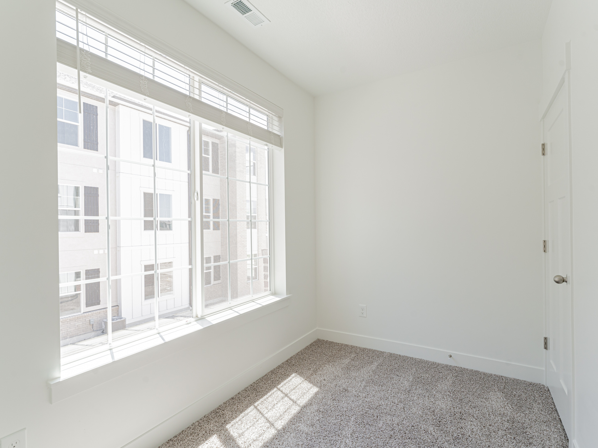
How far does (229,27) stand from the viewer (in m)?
2.25

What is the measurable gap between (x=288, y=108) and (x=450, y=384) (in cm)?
278

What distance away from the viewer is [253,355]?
253 cm

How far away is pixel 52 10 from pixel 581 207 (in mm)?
2608

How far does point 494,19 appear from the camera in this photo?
85.4 inches

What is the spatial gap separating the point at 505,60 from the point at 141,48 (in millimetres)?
2699

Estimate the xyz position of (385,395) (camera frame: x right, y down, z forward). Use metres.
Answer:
(0.63, 1.26, 2.27)

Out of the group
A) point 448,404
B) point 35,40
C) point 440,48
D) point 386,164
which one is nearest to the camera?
point 35,40

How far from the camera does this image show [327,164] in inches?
134

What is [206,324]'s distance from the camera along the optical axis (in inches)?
82.4

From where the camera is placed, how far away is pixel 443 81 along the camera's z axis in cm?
277

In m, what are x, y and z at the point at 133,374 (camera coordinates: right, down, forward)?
(-0.88, 0.80, 1.67)

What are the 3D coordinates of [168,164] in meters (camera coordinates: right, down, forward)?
(-0.85, -0.39, 2.03)

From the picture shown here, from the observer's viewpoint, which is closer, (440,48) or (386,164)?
(440,48)

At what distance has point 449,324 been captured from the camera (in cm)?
276

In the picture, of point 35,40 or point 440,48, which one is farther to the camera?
point 440,48

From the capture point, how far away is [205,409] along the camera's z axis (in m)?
2.08

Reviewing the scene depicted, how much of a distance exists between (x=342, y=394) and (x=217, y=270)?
4.31ft

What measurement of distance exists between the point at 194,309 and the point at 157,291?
1.02 feet

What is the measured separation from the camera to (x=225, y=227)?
96.1 inches

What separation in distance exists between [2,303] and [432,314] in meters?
2.93

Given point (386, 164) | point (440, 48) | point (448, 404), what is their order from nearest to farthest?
point (448, 404) < point (440, 48) < point (386, 164)

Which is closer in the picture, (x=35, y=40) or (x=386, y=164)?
(x=35, y=40)
